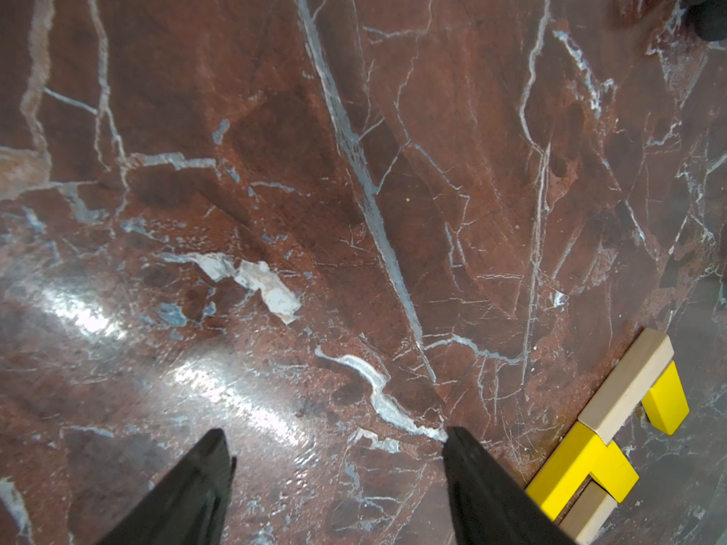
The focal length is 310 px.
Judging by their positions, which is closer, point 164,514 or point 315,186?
point 164,514

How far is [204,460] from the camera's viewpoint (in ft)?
0.252

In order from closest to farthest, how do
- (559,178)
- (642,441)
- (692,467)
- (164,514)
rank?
(164,514) → (559,178) → (642,441) → (692,467)

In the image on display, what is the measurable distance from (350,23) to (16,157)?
114 mm

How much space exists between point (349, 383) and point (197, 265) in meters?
0.088

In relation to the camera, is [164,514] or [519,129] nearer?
[164,514]

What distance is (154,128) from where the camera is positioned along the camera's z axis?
0.092m

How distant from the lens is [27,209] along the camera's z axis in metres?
0.083

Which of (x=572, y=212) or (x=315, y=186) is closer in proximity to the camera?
(x=315, y=186)

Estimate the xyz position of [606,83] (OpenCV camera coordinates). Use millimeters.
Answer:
(130, -95, 176)

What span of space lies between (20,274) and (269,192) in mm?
81

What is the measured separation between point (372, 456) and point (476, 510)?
0.349ft

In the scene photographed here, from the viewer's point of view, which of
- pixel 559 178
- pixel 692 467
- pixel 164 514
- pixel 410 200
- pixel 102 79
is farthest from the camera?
pixel 692 467

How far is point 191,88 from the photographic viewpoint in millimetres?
94

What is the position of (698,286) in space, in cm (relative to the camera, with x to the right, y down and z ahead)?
(28.6, 1.1, 28.9)

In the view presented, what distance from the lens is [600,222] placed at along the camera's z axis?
20.6 centimetres

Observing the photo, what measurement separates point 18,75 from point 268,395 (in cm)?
12.9

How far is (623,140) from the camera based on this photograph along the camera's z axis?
0.195 meters

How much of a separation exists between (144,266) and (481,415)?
20.4cm

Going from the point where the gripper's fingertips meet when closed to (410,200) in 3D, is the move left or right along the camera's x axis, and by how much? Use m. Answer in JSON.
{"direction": "right", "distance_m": 0.029}

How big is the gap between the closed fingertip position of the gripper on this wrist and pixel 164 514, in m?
0.048

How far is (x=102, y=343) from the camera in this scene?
10.0 centimetres

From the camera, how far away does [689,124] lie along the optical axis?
21.9 centimetres

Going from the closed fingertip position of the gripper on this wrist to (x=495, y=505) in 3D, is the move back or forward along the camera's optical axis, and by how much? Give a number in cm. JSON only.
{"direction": "back", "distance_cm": 2.8}

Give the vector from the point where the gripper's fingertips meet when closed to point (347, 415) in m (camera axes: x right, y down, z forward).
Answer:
(0.000, 0.019, 0.061)

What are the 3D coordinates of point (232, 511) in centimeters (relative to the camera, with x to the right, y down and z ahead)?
(-6.3, 10.7, 14.1)

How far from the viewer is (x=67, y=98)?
0.267 ft
